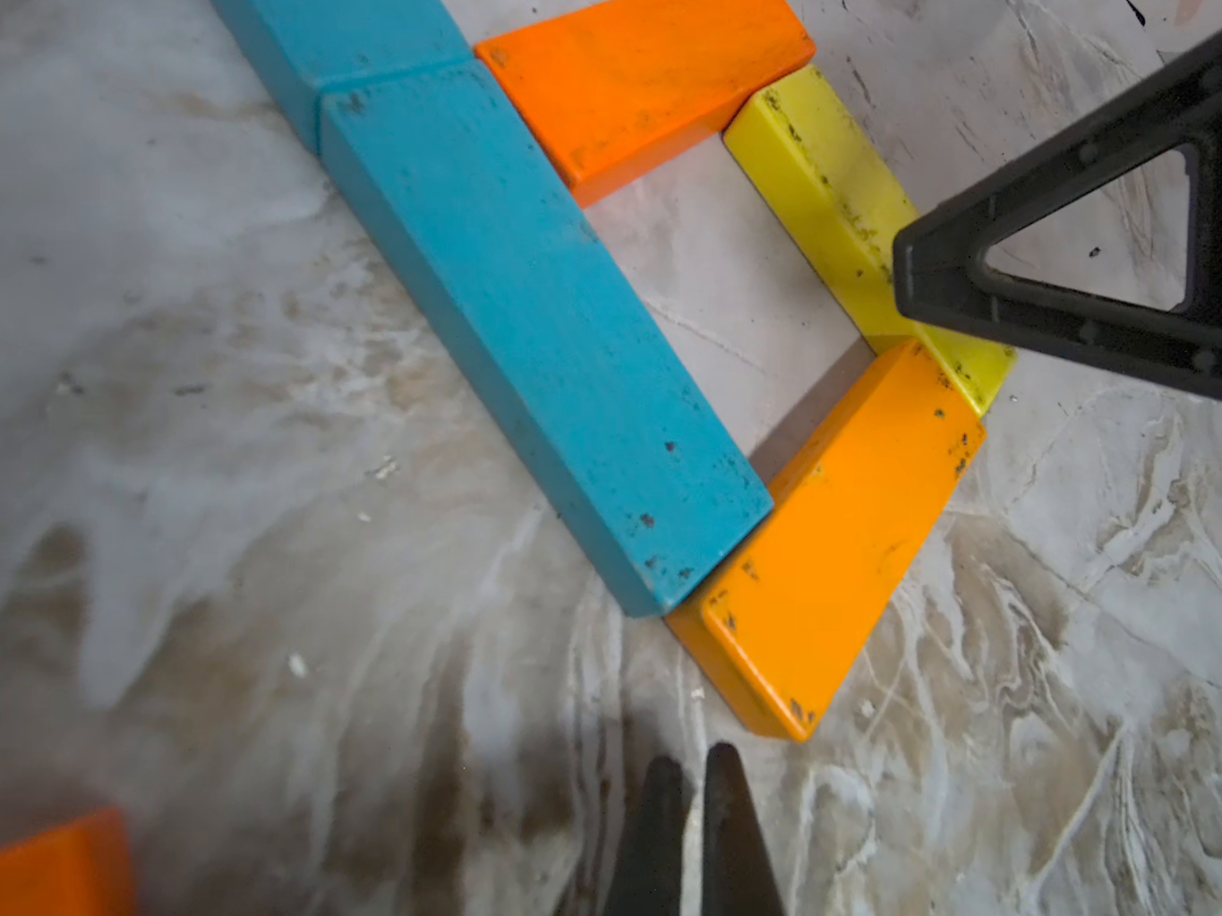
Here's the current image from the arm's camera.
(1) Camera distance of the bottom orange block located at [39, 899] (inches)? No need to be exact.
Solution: The bottom orange block located at [39, 899] sits about 2in away.
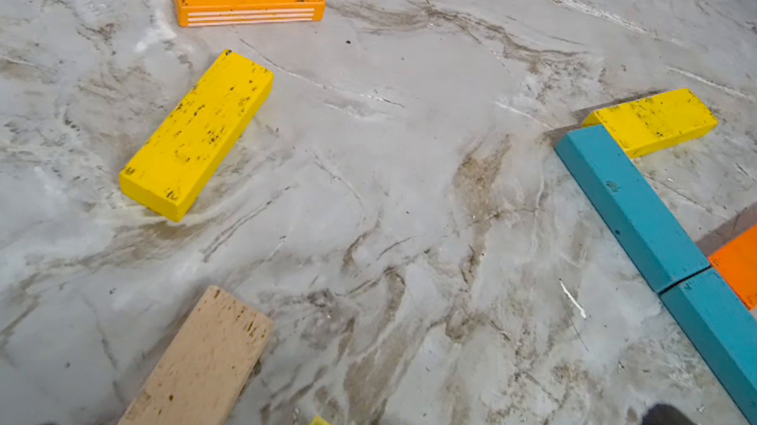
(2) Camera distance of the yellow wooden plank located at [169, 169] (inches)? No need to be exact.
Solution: The yellow wooden plank located at [169, 169] sits about 9in away.
